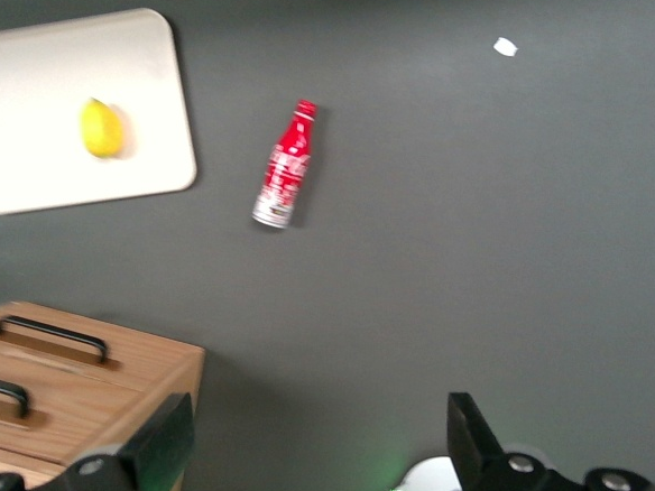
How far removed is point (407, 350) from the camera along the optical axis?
694mm

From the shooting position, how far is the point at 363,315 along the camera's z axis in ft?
2.271

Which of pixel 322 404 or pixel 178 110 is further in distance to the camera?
pixel 322 404

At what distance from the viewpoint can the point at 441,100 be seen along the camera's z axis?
0.637 metres

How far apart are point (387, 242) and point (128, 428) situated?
1.388 ft

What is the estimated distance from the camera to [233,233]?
27.28 inches

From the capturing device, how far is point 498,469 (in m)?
0.093

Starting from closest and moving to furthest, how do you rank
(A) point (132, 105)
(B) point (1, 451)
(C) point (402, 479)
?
(B) point (1, 451)
(A) point (132, 105)
(C) point (402, 479)

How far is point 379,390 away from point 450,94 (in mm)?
479

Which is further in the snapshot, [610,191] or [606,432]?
[606,432]

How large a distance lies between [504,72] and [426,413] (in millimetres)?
547

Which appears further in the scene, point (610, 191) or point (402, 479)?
point (402, 479)

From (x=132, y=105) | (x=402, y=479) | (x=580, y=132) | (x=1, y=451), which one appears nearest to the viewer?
(x=1, y=451)

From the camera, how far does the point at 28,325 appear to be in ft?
1.933

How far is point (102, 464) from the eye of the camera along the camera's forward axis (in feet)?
0.322

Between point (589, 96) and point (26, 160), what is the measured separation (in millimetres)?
871

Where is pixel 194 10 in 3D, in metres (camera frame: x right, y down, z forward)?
(-0.197, -0.349, 0.650)

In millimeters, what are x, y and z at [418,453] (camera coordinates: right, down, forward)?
(155, 353, 717)

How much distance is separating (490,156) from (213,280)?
47.4 centimetres

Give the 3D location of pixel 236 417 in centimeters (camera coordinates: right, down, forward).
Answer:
(-15.6, 29.5, 73.7)

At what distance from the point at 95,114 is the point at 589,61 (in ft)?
2.348

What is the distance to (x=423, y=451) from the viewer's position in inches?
28.20

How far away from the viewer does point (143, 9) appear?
65.5 centimetres
